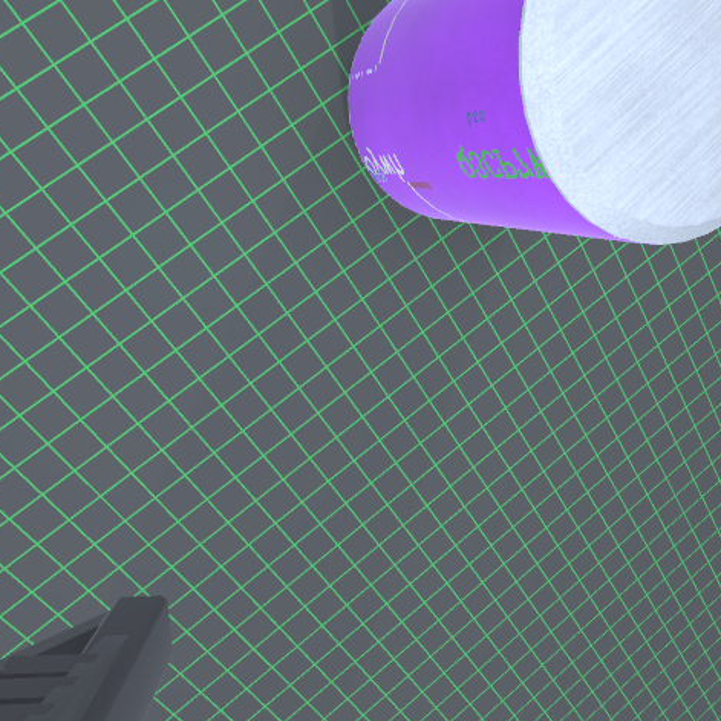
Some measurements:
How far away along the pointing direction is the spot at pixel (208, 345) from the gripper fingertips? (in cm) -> Around 14.9cm
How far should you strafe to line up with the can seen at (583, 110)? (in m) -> Right by 0.028m
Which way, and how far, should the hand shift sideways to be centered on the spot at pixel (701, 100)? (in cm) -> Right by 5.4cm
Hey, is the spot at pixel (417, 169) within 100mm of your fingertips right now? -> No
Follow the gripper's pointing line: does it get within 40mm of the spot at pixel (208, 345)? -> No
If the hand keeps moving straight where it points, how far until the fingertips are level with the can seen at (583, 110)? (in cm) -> Around 6.3cm
